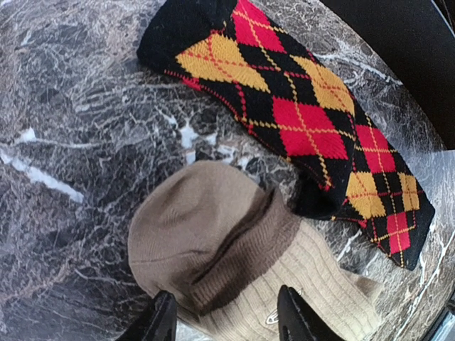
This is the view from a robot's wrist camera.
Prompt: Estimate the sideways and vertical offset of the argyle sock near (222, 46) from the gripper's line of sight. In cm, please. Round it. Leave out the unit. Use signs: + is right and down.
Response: (0, -10)

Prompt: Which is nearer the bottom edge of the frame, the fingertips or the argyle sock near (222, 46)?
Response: The fingertips.

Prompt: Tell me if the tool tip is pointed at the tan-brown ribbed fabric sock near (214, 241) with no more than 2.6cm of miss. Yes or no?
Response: Yes.

